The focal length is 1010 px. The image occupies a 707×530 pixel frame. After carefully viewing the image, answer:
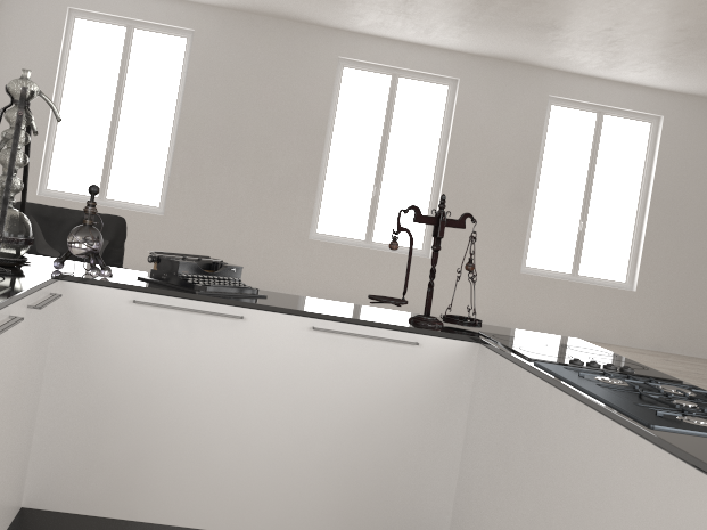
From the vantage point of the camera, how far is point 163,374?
3.42 metres

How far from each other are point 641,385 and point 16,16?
1250 centimetres

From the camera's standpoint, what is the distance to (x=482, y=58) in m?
14.4

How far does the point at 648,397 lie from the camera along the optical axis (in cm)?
263

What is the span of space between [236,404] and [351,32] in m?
11.3

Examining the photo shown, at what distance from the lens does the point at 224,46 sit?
13.9 metres

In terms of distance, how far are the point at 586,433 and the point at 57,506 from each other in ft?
6.08

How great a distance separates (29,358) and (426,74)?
1202 cm

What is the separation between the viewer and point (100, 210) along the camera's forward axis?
1387 centimetres

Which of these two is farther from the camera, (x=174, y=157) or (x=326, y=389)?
(x=174, y=157)

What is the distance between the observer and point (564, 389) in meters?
2.68

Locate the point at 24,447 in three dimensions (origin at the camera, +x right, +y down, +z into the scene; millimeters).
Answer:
(-1047, 577, 3237)

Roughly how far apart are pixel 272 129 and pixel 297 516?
11.0 m

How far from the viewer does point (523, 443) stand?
116 inches

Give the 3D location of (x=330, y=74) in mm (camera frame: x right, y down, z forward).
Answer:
(-324, -2699, 14147)

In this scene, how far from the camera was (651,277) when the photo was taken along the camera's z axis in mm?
14955

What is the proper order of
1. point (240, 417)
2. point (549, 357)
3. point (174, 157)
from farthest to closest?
point (174, 157)
point (240, 417)
point (549, 357)

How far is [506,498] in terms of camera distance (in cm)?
302

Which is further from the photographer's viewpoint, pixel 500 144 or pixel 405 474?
pixel 500 144

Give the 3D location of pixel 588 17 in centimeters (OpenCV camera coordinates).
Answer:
(259, -272, 1097)

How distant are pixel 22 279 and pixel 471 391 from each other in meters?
1.56

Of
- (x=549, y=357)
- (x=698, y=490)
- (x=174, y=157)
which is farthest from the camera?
(x=174, y=157)

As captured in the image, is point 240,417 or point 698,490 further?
point 240,417
